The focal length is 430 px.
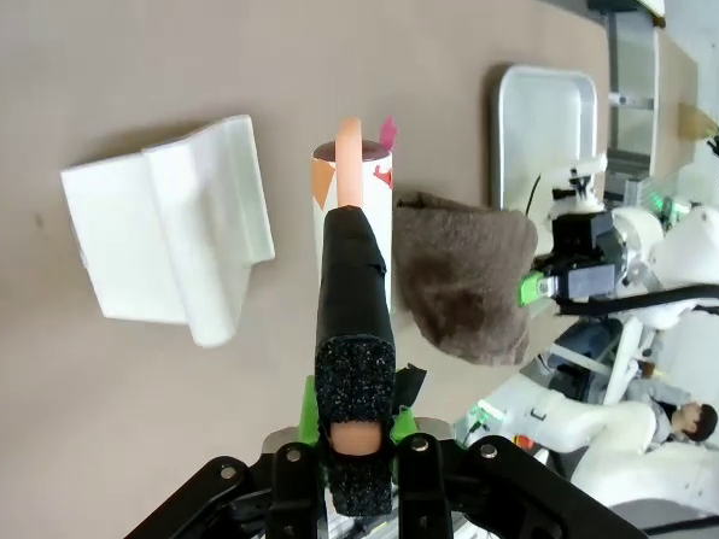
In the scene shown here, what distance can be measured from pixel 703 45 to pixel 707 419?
281.3 centimetres

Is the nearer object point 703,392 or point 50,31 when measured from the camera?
point 50,31

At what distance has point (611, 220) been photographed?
1.301 feet

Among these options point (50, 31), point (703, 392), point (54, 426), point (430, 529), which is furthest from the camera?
point (703, 392)

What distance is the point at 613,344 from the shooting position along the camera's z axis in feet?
6.765

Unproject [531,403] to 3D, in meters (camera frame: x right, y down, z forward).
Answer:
(0.362, 0.279, 0.838)

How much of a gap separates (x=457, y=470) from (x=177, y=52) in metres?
0.291

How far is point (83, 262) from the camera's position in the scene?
25.0cm

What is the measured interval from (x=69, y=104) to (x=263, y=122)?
0.472ft

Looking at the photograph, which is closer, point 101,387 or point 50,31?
point 50,31

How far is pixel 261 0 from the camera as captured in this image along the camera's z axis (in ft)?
0.910

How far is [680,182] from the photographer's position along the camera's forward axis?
2.612 meters

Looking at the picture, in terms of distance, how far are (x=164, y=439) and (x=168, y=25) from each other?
12.54 inches

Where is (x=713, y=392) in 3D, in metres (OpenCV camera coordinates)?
(3.071, 1.023, 2.780)

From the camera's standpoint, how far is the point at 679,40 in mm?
2495

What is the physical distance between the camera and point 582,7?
2.428 m

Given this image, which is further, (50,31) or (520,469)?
(50,31)

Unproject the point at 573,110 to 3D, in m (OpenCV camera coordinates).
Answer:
(0.348, -0.265, 0.624)

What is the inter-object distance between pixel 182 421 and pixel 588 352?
2282 millimetres

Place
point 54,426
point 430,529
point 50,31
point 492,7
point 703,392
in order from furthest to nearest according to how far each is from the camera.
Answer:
point 703,392 > point 492,7 > point 54,426 > point 50,31 > point 430,529

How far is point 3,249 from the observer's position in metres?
0.210

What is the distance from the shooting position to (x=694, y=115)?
5.431 ft

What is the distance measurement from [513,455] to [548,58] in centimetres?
60.9
